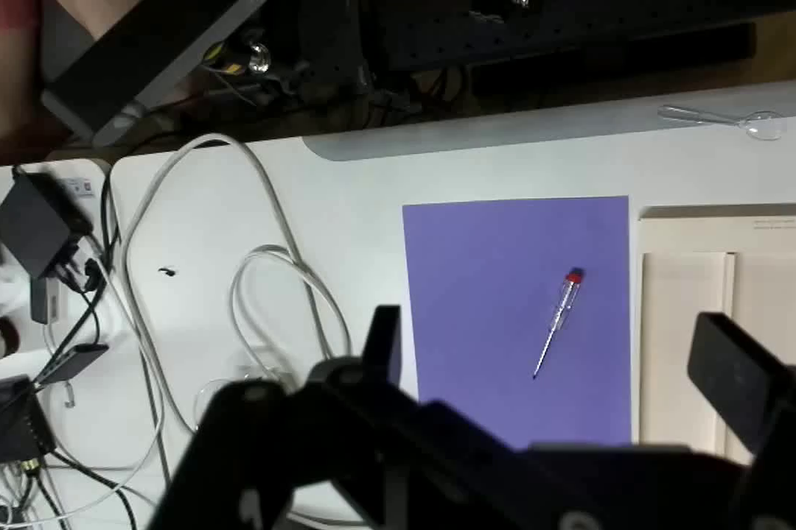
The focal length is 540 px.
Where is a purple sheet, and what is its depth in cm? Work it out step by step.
Location: (495, 251)
Opposite edges: (414, 327), (629, 320)
Apparent size = sqrt((629 - 414)**2 + (327 - 320)**2) = 215 px
Real size ~ 25.6 cm
Depth = focal length * real size / apparent size = 540 * 25.6 / 215 = 64.3 cm
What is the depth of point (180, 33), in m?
0.301
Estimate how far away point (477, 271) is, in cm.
64.1
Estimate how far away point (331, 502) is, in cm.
78.1
